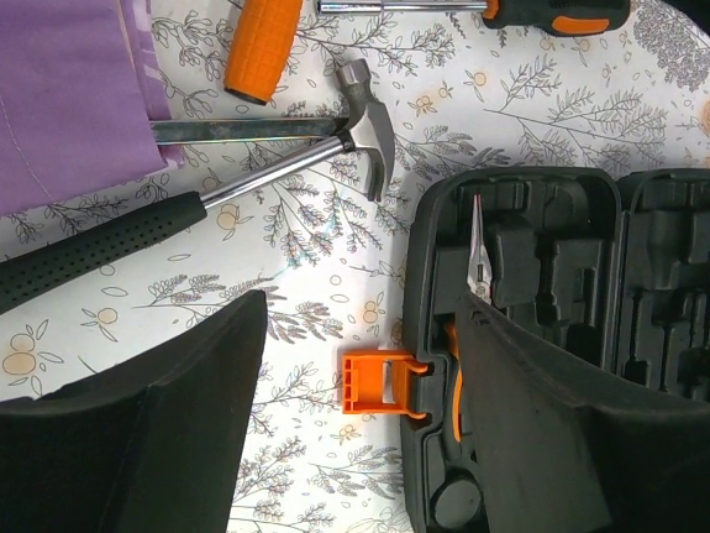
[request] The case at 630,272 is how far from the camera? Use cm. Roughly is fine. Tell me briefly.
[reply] Looks like 33 centimeters.
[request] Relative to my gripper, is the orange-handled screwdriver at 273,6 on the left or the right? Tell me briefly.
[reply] Left, judging by the image.
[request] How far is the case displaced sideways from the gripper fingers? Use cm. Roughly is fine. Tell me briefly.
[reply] 18 centimeters to the right or so.
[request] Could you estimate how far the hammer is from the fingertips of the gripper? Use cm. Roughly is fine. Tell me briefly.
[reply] 16 centimeters from the fingertips.
